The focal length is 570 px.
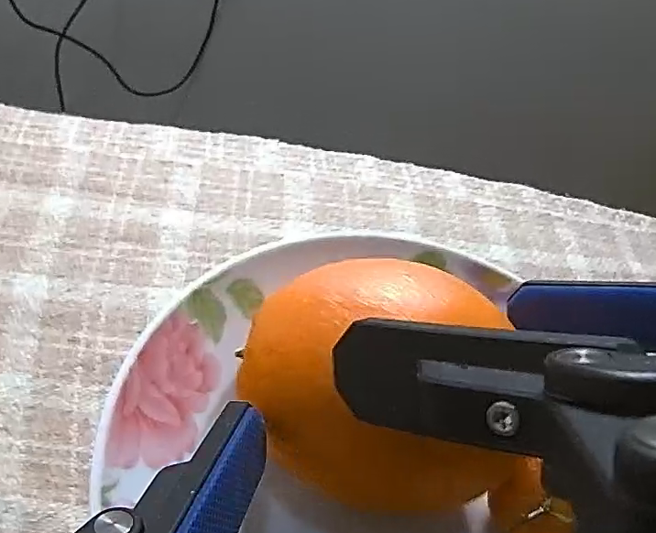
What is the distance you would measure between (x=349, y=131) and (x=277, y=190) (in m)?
0.388

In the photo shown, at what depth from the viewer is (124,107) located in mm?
526

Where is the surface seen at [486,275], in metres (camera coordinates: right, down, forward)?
(0.056, 0.003, 0.194)

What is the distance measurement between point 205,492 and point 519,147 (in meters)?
0.640

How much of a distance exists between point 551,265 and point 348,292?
170 millimetres

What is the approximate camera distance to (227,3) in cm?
47.0

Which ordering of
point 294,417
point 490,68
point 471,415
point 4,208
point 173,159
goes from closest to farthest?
1. point 471,415
2. point 294,417
3. point 4,208
4. point 173,159
5. point 490,68

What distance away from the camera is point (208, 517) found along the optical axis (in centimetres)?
9.0

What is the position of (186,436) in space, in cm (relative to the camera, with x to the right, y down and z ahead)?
(-3.8, 4.3, 13.9)

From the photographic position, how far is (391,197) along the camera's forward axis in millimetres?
259

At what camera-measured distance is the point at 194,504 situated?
0.088 metres

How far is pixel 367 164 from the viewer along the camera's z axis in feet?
0.895

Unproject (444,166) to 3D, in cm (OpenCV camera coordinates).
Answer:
(13.9, -12.2, 66.3)

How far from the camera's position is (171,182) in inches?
8.85

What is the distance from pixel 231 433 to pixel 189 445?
1.44 inches

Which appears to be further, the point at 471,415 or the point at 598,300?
the point at 598,300

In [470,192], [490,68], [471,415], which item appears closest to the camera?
[471,415]

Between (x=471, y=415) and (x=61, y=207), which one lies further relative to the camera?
(x=61, y=207)

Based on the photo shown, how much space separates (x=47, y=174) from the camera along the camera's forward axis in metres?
0.208

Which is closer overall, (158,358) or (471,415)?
(471,415)

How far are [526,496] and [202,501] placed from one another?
9.6 centimetres

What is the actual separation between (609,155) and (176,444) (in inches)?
27.70

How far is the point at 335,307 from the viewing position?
0.126m
